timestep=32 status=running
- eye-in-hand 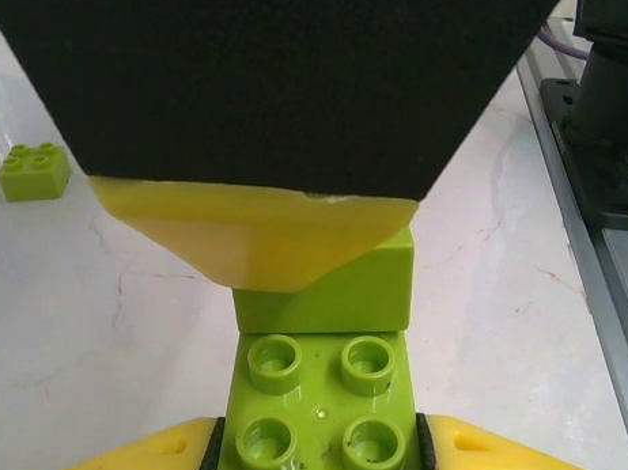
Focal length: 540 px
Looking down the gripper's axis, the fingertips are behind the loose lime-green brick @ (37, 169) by 0.233 metres.
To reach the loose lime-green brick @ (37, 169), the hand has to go left.
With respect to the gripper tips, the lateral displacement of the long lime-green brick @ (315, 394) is 0.001 metres to the left.
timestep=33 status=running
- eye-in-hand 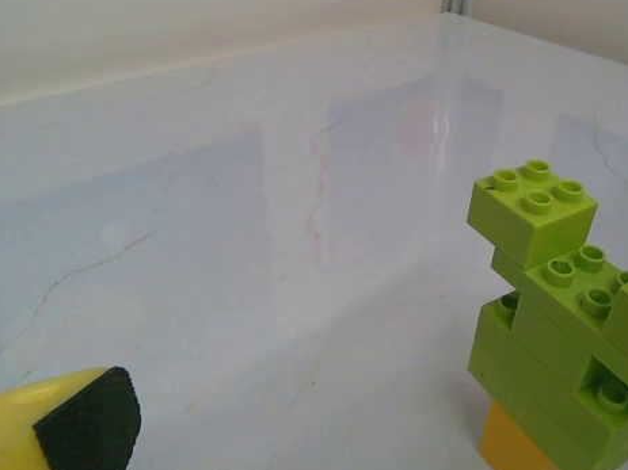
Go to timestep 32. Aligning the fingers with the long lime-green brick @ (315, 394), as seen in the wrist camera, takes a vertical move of 0.011 metres up.
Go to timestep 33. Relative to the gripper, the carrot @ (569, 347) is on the right.
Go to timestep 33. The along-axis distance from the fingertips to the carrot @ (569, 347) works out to 0.062 metres.
